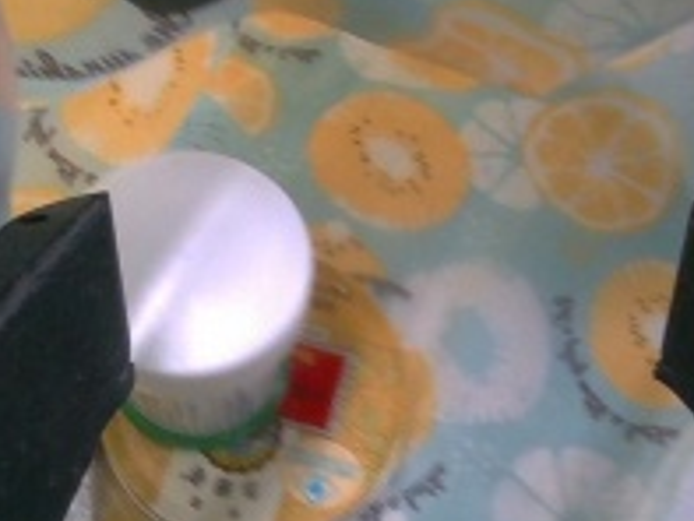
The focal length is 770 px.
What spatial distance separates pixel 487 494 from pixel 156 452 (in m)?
0.082

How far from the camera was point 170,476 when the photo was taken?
0.515 feet

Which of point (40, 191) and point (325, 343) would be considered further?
point (40, 191)

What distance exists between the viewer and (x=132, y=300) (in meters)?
0.118

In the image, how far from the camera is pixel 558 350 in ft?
0.678

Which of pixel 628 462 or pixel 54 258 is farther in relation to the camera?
pixel 628 462

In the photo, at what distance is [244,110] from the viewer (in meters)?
0.230

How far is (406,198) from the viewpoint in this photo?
0.735ft

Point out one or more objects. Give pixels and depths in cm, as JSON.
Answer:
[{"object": "white cap", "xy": [206, 293], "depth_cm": 11.9}]

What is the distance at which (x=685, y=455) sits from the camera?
0.196m

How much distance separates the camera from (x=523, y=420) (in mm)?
196

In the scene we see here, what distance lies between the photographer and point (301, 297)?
0.121 metres

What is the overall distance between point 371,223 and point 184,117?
0.206 ft

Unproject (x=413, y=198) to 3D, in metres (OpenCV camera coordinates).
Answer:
(0.019, -0.018, 0.224)

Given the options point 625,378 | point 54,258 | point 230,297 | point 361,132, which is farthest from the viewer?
point 361,132

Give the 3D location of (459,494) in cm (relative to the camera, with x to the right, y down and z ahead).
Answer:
(2.8, 5.8, 18.6)

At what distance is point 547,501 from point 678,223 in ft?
0.319

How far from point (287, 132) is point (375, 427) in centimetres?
10.0
